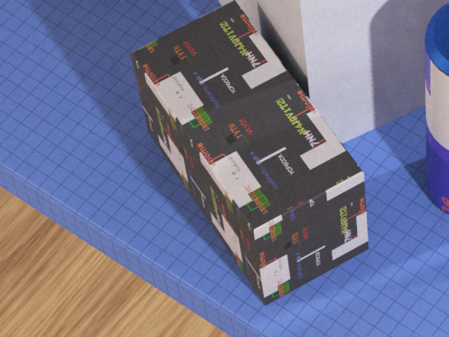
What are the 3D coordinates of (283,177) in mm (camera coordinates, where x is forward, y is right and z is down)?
(960, 29, 5)

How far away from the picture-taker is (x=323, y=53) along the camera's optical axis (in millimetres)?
984

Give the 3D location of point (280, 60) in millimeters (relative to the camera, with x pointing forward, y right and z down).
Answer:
(1036, 30, -57)

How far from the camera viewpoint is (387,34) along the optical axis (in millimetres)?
998

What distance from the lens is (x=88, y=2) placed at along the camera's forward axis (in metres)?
1.128

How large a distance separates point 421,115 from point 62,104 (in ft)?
0.657

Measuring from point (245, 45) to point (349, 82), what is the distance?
58 mm

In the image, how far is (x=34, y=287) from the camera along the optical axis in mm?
2056

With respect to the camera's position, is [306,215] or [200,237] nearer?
[306,215]

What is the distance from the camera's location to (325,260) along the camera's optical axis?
39.58 inches

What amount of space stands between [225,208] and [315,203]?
5.0 centimetres

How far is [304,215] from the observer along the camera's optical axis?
96.0 cm

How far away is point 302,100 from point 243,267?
0.311ft

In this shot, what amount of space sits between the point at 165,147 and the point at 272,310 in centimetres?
11.0

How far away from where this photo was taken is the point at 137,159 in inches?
41.97

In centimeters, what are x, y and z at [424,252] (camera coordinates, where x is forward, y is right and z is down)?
(101.7, 10.4, 4.4)

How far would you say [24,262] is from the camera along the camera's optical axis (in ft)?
6.804

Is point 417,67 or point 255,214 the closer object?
point 255,214

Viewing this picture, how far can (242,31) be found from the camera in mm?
1011

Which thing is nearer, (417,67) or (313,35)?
(313,35)

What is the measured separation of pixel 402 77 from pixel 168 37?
12.7cm
